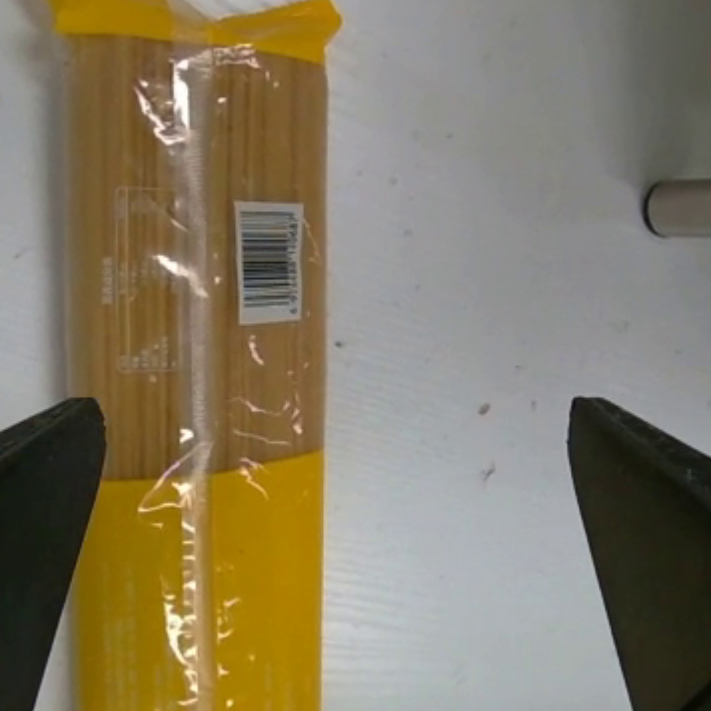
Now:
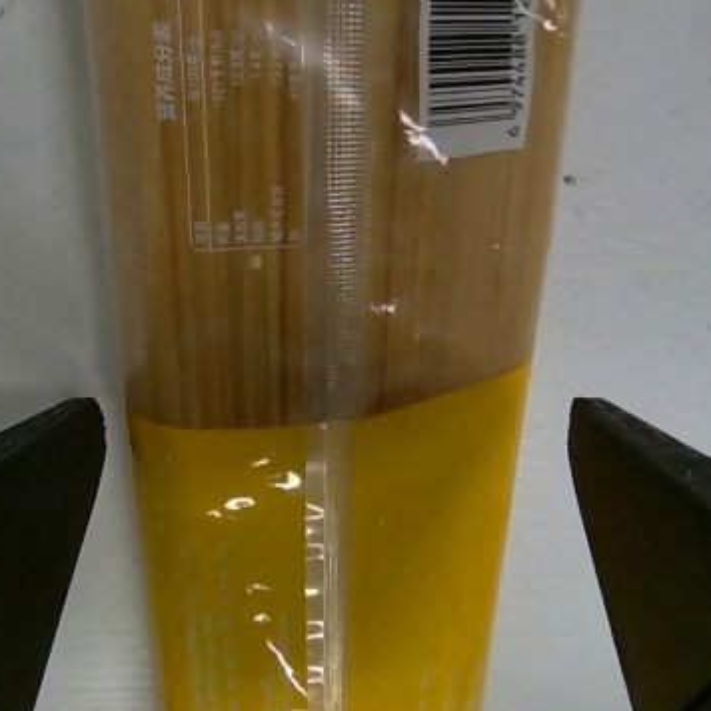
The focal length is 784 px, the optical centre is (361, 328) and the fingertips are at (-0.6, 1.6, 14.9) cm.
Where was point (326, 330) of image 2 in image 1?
[192, 418]
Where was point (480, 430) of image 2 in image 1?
[294, 490]
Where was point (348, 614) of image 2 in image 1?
[212, 615]
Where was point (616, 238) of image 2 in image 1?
[373, 379]
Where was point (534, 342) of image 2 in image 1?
[323, 436]
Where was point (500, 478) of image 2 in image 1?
[310, 528]
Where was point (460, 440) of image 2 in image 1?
[281, 495]
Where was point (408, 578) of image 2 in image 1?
[252, 590]
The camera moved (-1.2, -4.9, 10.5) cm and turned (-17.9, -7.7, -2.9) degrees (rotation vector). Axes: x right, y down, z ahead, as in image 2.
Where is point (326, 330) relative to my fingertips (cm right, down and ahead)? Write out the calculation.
Same point in image 1: (192, 418)
Lens distortion: small
Without the rotation = (192, 418) rotated by (17.9, 7.7, 2.9) degrees = (301, 165)
Shift in y = 165 - 330 = -165 px
Pixels from centre = 165 - 328 = -163 px
Depth = (focal length * move down - pixels from centre * move ahead) / shift = (784 * (-4.9) - (-163) * 10.5) / (-165) = (-3841.6 - (-1711.5)) / (-165) = -2130.1 / (-165) = 12.9 cm
Right of the camera = (x - centre x) * depth / focal length = (326 - 361) * 12.9 / 784 = -0.6 cm
Down from the camera = (y - centre y) * depth / focal length = (330 - 328) * 12.9 / 784 = 0.0 cm
From the fingertips = (right, down, depth) - fingertips = (-0.6, 0.0, 12.9) - (-0.6, 1.6, 14.9) = (0.0, -1.6, -2.0) cm
Is that point where the fingertips would close? no
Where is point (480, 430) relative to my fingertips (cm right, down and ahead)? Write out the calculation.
Same point in image 1: (294, 490)
Lens distortion: small
Without the rotation = (294, 490) rotated by (17.9, 7.7, 2.9) degrees = (399, 241)
Shift in y = 241 - 430 = -189 px
Pixels from centre = 241 - 328 = -87 px
Depth = (focal length * move down - pixels from centre * move ahead) / shift = (784 * (-4.9) - (-87) * 10.5) / (-189) = (-3841.6 - (-913.5)) / (-189) = -2928.1 / (-189) = 15.5 cm
Right of the camera = (x - centre x) * depth / focal length = (480 - 361) * 15.5 / 784 = 2.4 cm
Down from the camera = (y - centre y) * depth / focal length = (430 - 328) * 15.5 / 784 = 2.0 cm
From the fingertips = (right, down, depth) - fingertips = (2.4, 2.0, 15.5) - (-0.6, 1.6, 14.9) = (3.0, 0.4, 0.6) cm
Is that point where the fingertips would close? maybe
